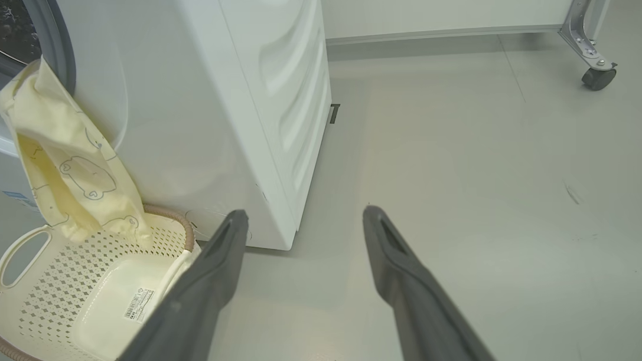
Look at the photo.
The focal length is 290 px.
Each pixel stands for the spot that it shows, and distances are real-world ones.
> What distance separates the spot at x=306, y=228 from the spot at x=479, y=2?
Approximately 684 mm.
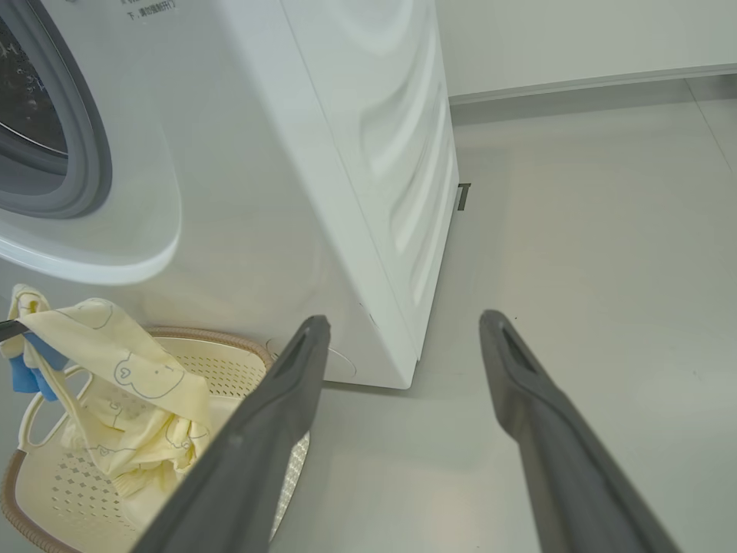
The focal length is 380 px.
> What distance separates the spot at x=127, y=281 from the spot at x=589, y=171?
Approximately 727 mm.
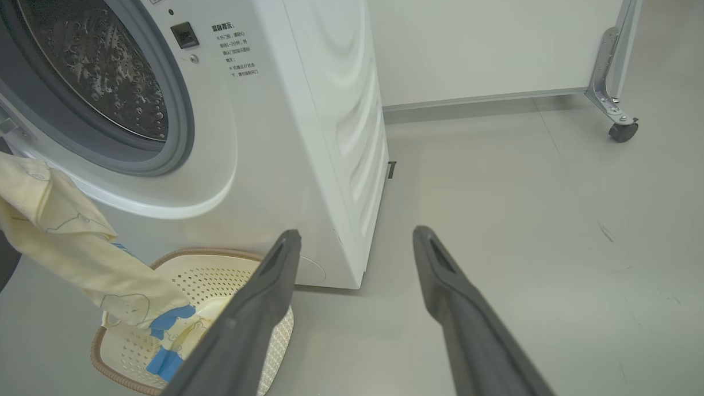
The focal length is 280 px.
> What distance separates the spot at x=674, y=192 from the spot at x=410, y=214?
Approximately 578 mm.
